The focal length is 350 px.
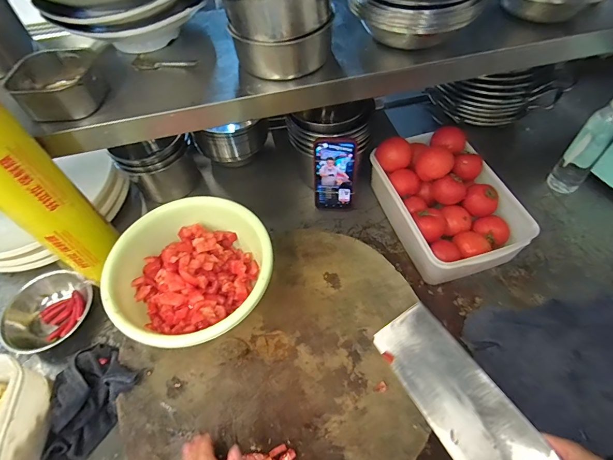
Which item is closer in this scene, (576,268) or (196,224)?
(196,224)

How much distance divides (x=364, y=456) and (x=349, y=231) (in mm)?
392

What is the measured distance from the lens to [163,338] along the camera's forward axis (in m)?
0.433

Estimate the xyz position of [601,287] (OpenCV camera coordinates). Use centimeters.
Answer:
(50.5, 9.9, 60.2)

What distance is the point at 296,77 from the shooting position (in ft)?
1.729

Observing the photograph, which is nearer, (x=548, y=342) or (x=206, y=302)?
(x=206, y=302)

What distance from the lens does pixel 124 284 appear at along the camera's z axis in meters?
0.502

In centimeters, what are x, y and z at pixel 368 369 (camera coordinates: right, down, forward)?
(8.5, 18.9, 47.6)

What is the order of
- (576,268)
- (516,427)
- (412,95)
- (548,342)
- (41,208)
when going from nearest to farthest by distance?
1. (516,427)
2. (41,208)
3. (548,342)
4. (576,268)
5. (412,95)

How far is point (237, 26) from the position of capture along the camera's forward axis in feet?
1.526

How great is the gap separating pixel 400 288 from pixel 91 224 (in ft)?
1.551

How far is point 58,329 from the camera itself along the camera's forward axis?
0.606 m

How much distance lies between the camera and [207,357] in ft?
1.615

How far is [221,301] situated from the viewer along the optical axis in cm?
50.2

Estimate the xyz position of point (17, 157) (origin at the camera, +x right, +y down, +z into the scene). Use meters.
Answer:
(-0.332, -0.084, 0.403)

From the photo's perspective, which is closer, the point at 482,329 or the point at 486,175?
the point at 482,329

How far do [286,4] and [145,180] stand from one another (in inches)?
17.62

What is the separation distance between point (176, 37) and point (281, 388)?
57.0cm

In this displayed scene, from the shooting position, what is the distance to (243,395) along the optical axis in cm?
46.3

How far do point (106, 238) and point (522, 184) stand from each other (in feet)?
2.642

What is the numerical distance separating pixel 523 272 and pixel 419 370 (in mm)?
313

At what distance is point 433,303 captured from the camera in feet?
1.993

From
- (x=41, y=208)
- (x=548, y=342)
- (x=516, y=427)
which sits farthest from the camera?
(x=548, y=342)
